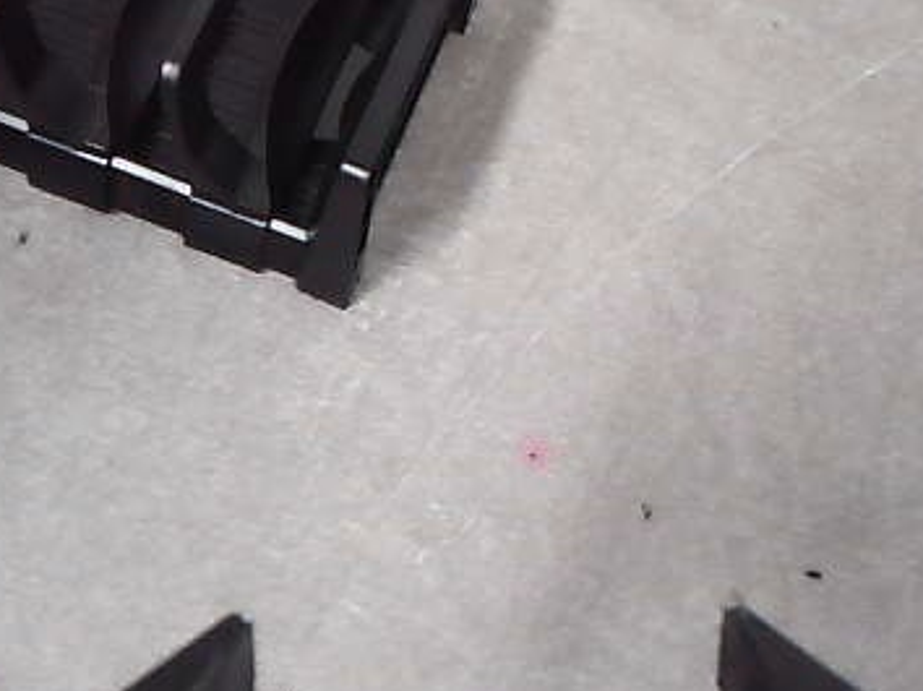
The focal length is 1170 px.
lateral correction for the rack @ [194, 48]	left
